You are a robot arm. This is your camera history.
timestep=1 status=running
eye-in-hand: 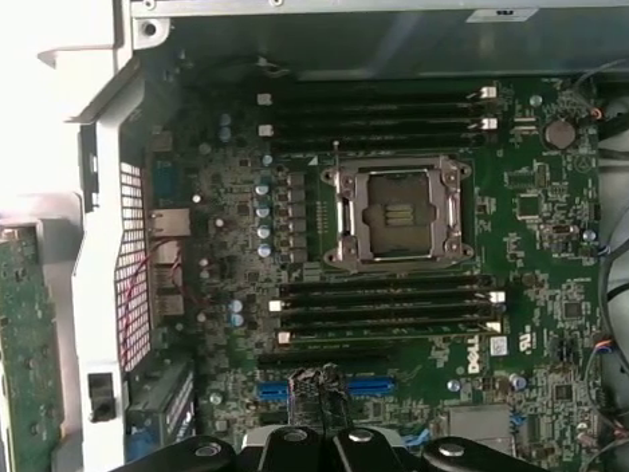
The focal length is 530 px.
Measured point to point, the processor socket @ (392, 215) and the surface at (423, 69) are 0.10 m apart.
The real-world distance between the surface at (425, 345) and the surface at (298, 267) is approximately 0.10 m.
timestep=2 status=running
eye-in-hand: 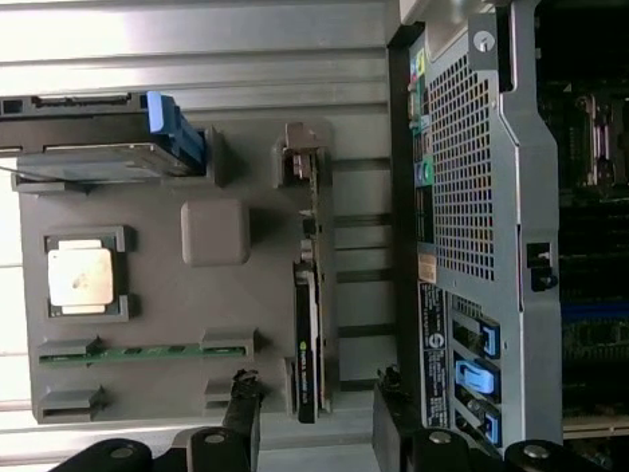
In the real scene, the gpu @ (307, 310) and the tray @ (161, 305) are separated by 0.12 m, point to point.
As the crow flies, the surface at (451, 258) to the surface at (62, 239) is 0.25 m.
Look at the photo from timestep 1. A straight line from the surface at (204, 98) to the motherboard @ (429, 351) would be 0.23 m long.
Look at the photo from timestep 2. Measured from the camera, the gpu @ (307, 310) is 0.30 m away.
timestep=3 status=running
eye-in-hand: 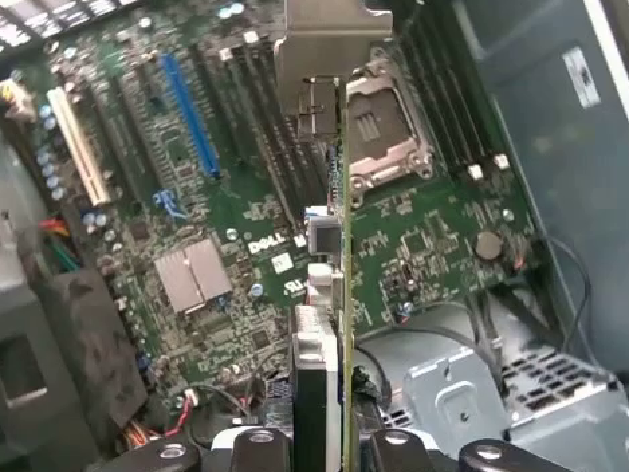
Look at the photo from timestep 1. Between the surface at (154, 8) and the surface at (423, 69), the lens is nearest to the surface at (154, 8).
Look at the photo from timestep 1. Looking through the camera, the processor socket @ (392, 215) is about 0.36 m away.
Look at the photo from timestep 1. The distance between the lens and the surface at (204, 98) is 0.35 m.
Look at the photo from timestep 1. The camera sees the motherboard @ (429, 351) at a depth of 0.37 m.
